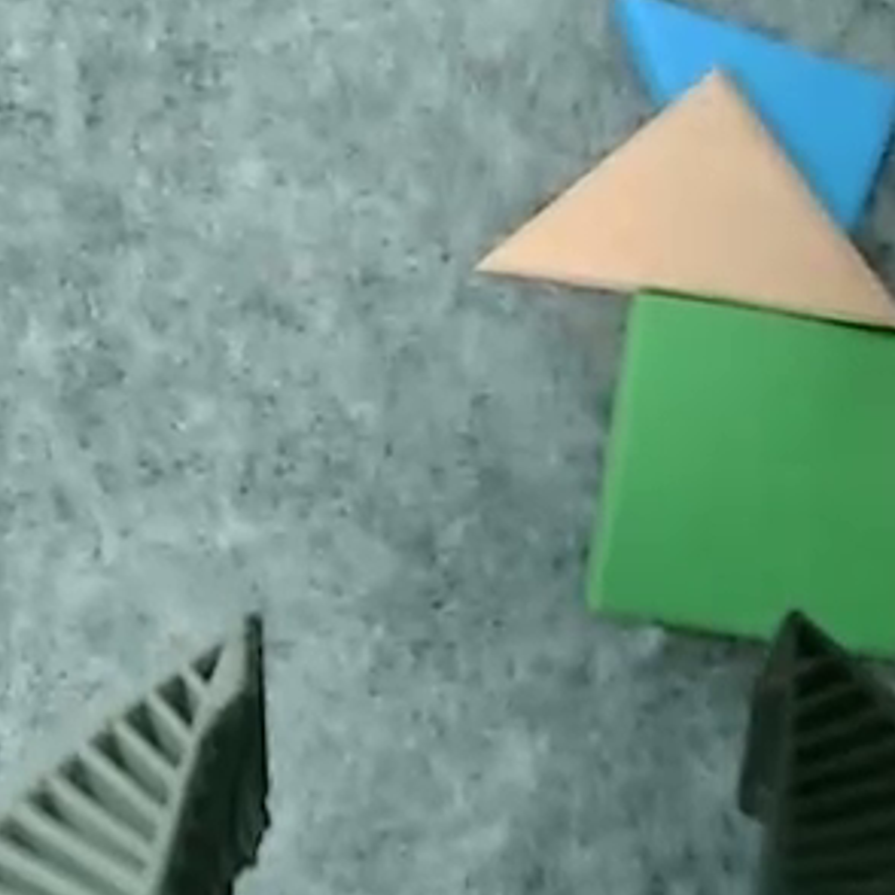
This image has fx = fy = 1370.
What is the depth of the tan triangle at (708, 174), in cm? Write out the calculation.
Actual span ~ 2.2 cm
Edges: (692, 293), (722, 73)
Apparent span = sqrt((722 - 692)**2 + (293 - 73)**2) = 222 px
Depth = focal length * actual span / apparent span = 1370 * 2.2 / 222 = 13.6 cm
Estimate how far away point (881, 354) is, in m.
0.13
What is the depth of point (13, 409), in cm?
15.2
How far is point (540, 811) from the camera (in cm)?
14.5
